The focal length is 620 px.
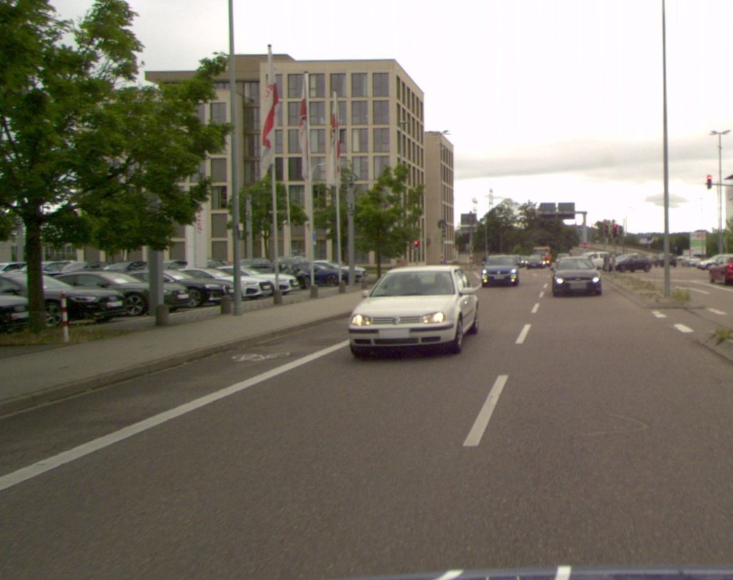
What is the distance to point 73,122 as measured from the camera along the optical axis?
43.1 feet

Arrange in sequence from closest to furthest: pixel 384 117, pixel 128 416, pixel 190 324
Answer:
pixel 128 416, pixel 190 324, pixel 384 117

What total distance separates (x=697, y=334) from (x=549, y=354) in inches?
131

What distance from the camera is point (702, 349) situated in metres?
8.98

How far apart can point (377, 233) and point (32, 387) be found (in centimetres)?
2778

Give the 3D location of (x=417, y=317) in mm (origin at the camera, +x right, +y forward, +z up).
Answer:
(899, 9796, -426)

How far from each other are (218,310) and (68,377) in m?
11.9

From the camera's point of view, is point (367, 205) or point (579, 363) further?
point (367, 205)

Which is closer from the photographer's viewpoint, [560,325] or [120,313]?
[560,325]

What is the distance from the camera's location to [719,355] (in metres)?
8.10

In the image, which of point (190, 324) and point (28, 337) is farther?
point (190, 324)

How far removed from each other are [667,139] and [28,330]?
16205 mm

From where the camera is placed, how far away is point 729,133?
5557 centimetres

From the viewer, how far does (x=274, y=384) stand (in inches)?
378

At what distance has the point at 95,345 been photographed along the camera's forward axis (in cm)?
1385

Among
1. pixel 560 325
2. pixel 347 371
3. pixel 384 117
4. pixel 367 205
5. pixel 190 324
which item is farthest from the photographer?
pixel 384 117

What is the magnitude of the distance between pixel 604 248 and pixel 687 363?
2027 inches

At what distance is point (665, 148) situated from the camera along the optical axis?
17.0m

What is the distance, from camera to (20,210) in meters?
15.0

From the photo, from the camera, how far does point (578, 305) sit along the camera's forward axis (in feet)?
60.4

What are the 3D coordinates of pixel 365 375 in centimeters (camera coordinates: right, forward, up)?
(14, 967, -124)

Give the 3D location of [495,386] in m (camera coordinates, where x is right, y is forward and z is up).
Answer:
(1.70, 7.88, -1.24)

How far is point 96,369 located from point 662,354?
8650 millimetres
